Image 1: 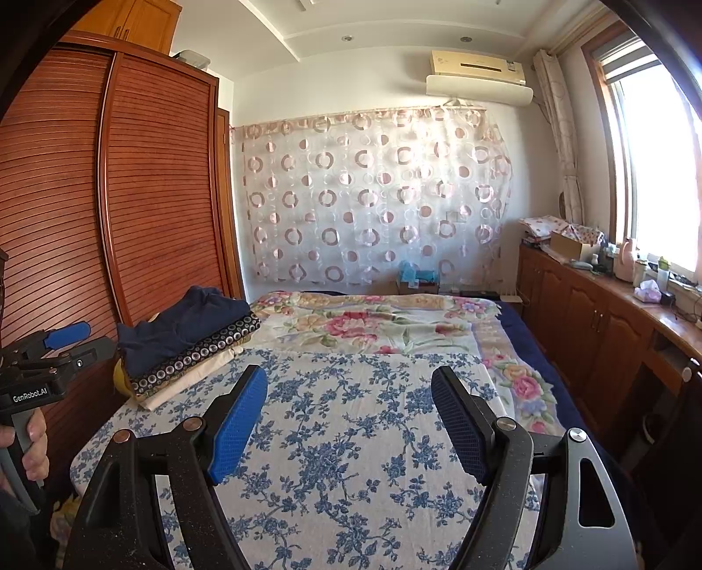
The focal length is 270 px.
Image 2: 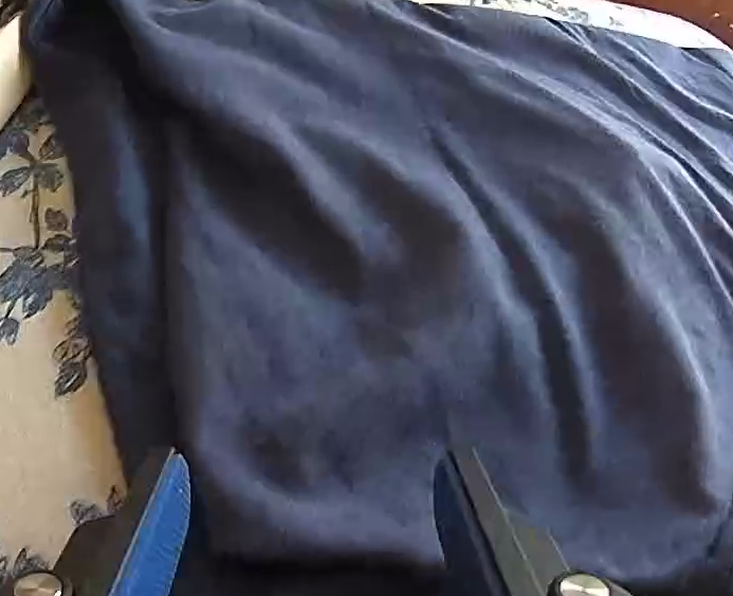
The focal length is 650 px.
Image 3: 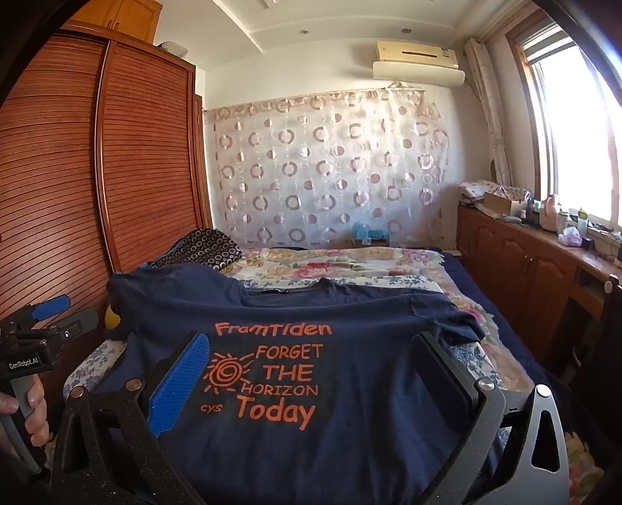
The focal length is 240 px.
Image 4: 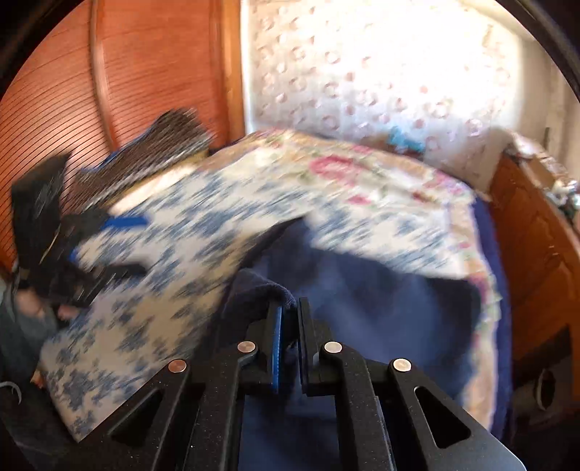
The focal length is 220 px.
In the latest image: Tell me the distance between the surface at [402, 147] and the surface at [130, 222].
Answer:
178.6 centimeters
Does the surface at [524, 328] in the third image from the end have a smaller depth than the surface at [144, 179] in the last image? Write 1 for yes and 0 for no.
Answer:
1
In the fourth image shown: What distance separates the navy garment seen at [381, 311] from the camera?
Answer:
19.1 centimeters
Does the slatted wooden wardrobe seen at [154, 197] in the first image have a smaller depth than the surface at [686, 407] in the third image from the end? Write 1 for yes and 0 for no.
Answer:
0
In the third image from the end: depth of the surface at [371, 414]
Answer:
14.4 centimeters
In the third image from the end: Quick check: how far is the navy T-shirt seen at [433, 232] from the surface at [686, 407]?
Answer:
9.1 centimeters
